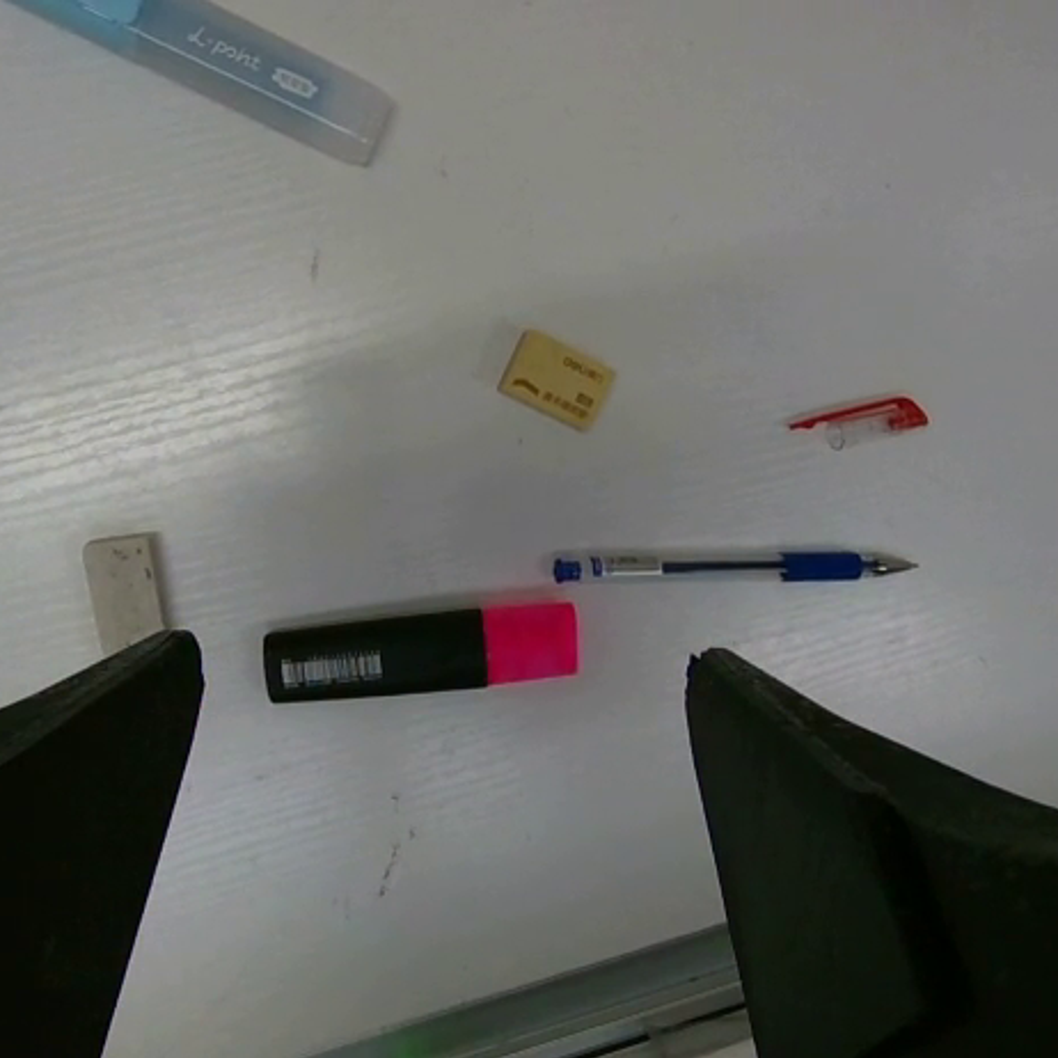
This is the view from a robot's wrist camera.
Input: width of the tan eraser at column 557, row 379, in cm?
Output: The true width of the tan eraser at column 557, row 379 is 2.3cm.
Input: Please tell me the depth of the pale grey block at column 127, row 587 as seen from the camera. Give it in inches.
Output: Looking through the camera, the pale grey block at column 127, row 587 is about 11.2in away.
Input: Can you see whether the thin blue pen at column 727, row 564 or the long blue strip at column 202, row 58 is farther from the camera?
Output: Out of the thin blue pen at column 727, row 564 and the long blue strip at column 202, row 58, the one further from the camera is the thin blue pen.
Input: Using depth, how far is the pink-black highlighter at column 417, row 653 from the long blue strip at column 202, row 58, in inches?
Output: As the crow flies, the pink-black highlighter at column 417, row 653 to the long blue strip at column 202, row 58 is 7.5in.
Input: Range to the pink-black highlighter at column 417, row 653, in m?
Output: Relative to the camera, the pink-black highlighter at column 417, row 653 sits at a depth of 0.298m.
